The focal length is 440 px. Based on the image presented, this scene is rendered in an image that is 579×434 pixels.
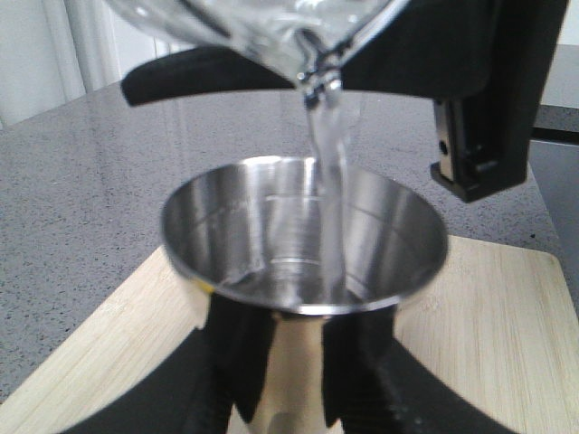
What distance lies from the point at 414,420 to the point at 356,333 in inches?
0.58

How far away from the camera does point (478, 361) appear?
245 millimetres

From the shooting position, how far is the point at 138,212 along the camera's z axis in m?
0.404

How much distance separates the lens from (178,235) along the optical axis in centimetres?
10.7

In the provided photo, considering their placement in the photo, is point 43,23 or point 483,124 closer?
point 483,124

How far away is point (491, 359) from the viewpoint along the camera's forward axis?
9.69 inches

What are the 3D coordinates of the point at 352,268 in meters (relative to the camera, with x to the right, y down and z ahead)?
(0.021, 0.023, 0.149)

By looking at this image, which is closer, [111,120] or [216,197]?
[216,197]

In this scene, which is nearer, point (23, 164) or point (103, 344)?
point (103, 344)

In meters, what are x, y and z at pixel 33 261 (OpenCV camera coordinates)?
(-0.193, 0.048, 0.340)

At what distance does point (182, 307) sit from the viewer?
0.899ft

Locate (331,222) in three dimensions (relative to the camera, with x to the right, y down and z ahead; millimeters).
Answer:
(13, 7, 134)

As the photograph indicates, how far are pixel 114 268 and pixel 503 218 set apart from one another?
337 millimetres

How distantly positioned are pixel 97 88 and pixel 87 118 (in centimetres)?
15.9

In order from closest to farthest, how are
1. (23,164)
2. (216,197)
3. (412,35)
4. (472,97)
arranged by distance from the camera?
(412,35)
(472,97)
(216,197)
(23,164)

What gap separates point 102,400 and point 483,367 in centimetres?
19.6

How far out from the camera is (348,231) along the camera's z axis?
0.473 ft

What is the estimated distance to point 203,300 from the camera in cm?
7.5

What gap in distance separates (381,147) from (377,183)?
42.7 cm

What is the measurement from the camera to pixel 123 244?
36.1 cm

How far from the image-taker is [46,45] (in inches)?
24.40

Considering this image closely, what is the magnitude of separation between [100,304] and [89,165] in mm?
229

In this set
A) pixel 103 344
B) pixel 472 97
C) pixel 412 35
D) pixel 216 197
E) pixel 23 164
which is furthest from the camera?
pixel 23 164
